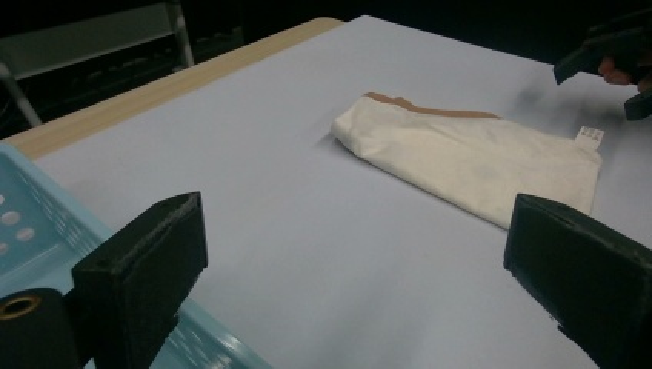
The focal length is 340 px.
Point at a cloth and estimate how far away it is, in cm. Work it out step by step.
Location: (468, 154)
Opposite edges: (343, 145), (595, 185)
Apparent size = √((595 − 343)² + (185 − 145)²) = 255 px
Actual size ≈ 22.9 cm
Depth = focal length × actual size ÷ apparent size = 340 × 22.9 ÷ 255 = 30.5 cm
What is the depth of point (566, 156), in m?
0.321
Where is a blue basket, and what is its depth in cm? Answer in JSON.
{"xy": [31, 223], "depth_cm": 21.8}
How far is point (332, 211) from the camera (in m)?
0.278
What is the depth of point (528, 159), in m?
0.324
